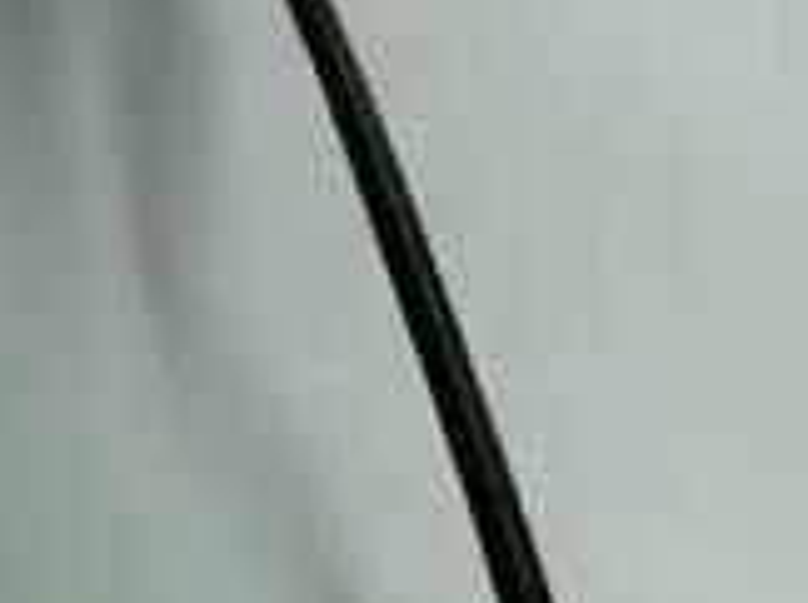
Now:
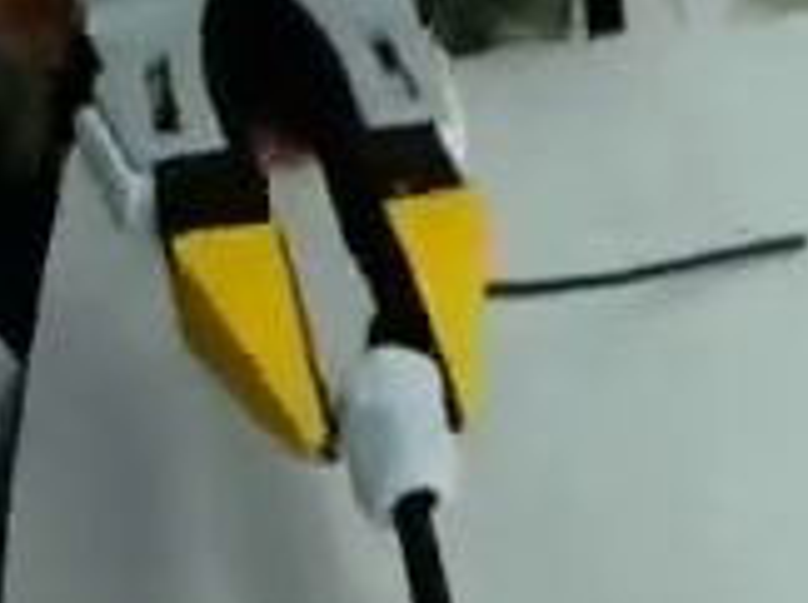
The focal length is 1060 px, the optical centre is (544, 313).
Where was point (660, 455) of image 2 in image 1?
out of view
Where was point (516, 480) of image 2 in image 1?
out of view
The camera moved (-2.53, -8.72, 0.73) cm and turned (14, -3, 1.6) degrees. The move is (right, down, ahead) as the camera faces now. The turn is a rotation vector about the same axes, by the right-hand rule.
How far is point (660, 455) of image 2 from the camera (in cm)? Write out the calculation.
Match in image 1: out of view, so can't triangulate
Estimated depth: about 35.5 cm
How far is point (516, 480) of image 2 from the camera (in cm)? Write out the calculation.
Match in image 1: out of view, so can't triangulate
Estimated depth: about 34.9 cm
